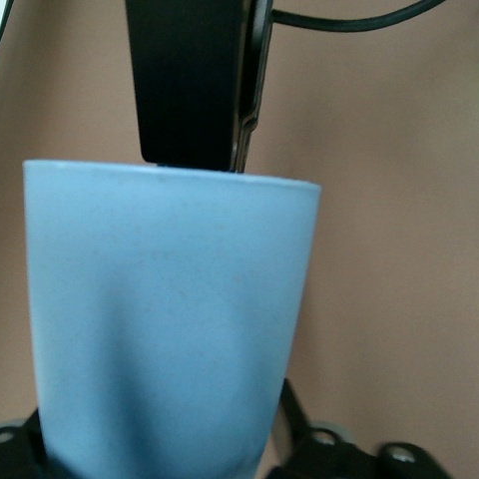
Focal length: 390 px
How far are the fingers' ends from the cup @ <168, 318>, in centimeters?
About 8.4 centimeters.
